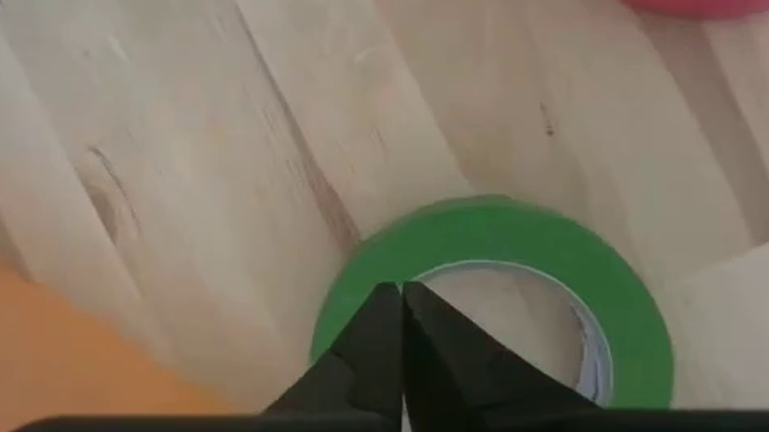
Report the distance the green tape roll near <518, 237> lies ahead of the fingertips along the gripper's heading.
about 5.7 centimeters
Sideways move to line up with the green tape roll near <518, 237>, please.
4.2 centimeters to the right
